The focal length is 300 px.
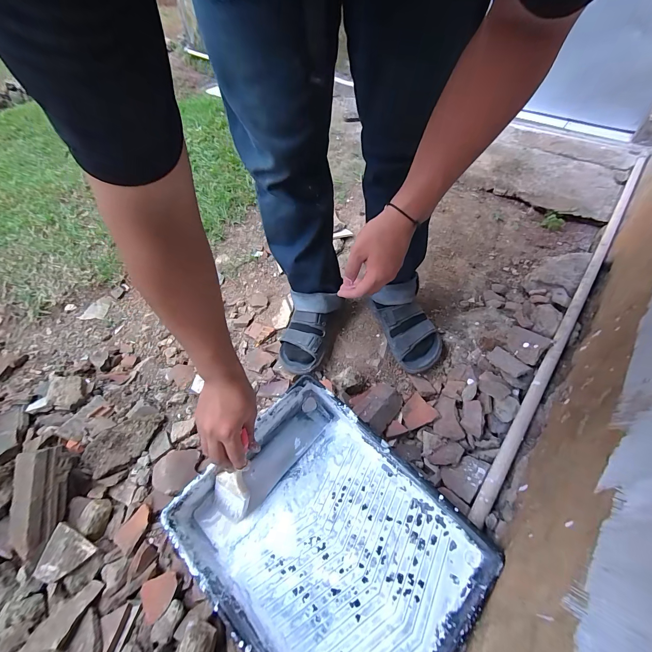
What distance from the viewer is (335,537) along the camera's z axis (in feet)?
1.350

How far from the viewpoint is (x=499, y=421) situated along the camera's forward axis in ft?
1.779

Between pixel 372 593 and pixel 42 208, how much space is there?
1.614 m

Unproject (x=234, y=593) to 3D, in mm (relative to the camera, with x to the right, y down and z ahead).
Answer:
(-117, 343, 381)

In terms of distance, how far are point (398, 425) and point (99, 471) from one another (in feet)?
1.753

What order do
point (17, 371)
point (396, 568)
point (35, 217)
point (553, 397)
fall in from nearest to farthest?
1. point (396, 568)
2. point (553, 397)
3. point (17, 371)
4. point (35, 217)

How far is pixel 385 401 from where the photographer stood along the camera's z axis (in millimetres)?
593

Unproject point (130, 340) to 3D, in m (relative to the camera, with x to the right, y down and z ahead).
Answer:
(-0.516, 0.038, 0.787)

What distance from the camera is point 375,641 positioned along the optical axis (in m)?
0.352

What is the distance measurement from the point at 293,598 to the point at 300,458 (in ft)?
0.562

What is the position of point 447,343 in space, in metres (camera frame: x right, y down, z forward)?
(0.277, 0.041, 0.680)

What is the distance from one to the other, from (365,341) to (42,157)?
6.289 ft

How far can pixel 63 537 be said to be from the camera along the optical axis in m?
0.437

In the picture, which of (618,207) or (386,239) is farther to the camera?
(618,207)

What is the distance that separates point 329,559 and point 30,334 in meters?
1.010

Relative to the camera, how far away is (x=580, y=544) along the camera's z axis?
0.272 meters

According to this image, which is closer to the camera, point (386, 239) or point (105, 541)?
point (386, 239)

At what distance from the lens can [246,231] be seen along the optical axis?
3.385 ft

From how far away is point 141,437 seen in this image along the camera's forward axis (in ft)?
1.767

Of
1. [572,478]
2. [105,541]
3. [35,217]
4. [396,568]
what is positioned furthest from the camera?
[35,217]

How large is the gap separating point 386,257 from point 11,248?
4.426 ft

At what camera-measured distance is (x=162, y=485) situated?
47.2cm

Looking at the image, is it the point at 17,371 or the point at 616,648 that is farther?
the point at 17,371
